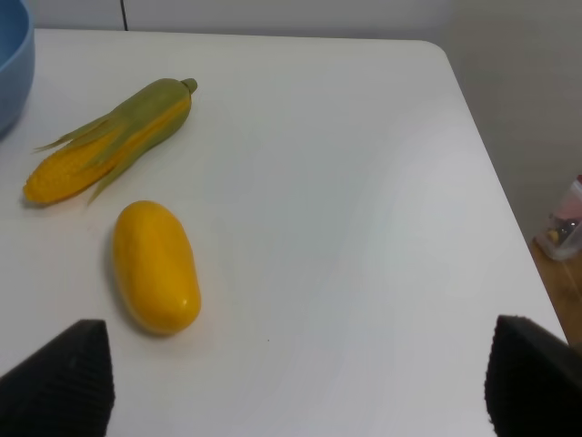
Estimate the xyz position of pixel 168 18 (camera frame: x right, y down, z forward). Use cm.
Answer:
(-13.6, -23.0, 62.6)

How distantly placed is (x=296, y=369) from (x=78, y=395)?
0.285 metres

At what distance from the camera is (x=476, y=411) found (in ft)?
1.199

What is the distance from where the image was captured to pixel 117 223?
1.364 feet

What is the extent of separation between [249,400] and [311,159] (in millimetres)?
238

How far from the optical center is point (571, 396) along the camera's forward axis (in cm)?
9.2

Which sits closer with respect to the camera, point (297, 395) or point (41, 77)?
point (297, 395)

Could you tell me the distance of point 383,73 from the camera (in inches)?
23.88

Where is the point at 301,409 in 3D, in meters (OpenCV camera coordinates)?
(0.008, 0.121, 0.358)

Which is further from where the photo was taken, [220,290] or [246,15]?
[246,15]

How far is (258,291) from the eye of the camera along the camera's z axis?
16.32 inches

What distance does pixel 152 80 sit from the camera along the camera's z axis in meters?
0.576

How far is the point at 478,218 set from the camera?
0.476m

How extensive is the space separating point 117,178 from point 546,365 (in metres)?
0.437

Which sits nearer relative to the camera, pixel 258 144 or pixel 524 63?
pixel 258 144

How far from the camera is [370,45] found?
63.9cm

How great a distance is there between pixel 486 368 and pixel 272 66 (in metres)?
0.385

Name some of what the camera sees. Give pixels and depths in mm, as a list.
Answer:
- mango (155, 267): 381 mm
